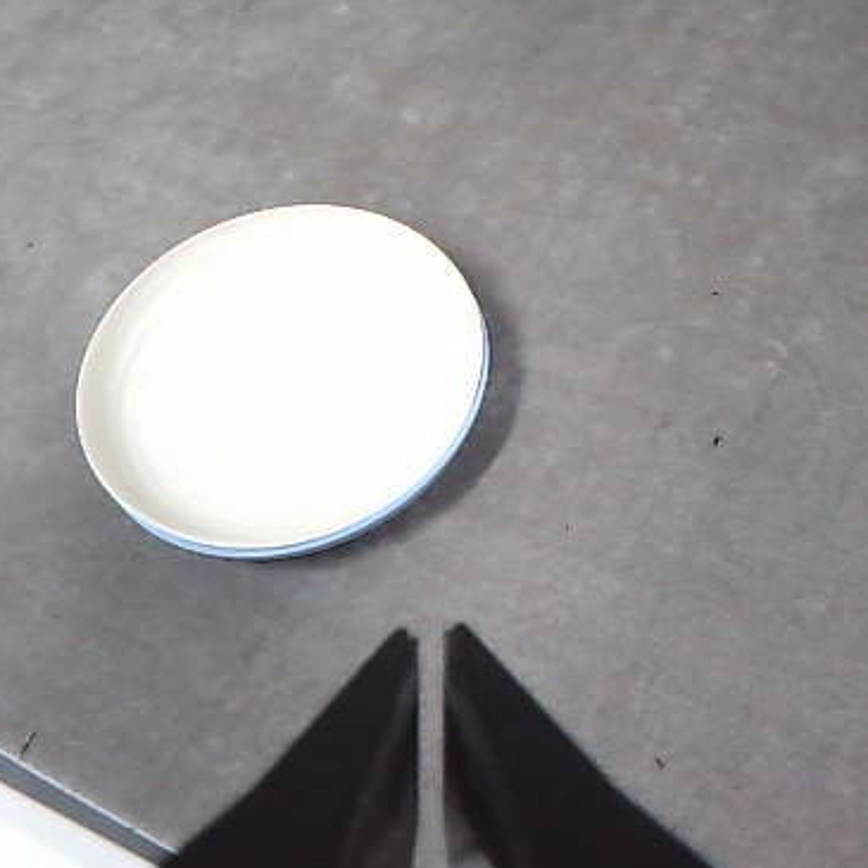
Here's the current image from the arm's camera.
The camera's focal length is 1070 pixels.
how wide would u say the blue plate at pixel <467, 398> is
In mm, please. 201 mm.
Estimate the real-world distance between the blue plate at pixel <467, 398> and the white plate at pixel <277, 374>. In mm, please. 106 mm.
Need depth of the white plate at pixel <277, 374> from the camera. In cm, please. 54.6 cm.
